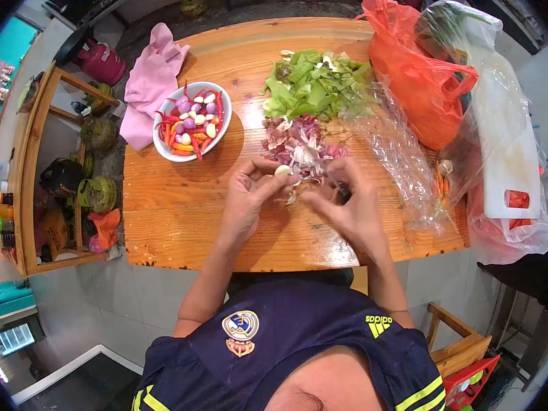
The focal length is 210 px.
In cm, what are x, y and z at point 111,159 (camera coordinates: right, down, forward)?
(-122.6, -34.9, 121.3)

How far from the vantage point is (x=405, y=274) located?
102.7 cm

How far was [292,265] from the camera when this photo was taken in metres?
0.360

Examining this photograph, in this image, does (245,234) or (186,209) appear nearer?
(245,234)

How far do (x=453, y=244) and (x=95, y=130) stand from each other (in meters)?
1.785

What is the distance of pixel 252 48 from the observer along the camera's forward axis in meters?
0.390

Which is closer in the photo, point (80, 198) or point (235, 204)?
point (235, 204)

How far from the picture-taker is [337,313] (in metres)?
0.216

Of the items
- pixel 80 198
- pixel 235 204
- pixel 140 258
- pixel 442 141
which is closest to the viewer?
pixel 235 204

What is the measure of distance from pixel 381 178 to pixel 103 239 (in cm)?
147.7

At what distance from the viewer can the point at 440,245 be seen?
33.0 centimetres

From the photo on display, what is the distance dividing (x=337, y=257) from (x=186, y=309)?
0.281 m

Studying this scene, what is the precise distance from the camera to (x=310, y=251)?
357 mm

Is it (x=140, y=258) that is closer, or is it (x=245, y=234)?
(x=245, y=234)

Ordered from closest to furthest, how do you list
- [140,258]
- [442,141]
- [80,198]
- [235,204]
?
[235,204] → [442,141] → [140,258] → [80,198]

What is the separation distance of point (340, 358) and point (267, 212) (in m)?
0.257

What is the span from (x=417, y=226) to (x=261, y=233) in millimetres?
300

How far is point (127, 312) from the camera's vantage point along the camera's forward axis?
1.174 meters

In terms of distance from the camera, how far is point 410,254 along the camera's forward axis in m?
0.336

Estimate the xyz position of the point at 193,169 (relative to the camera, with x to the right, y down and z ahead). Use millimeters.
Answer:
(-157, -71, 384)

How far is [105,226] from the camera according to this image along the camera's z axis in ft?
3.471

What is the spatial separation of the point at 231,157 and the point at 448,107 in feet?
1.343

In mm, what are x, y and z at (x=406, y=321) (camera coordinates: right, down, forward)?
(230, 200, 269)
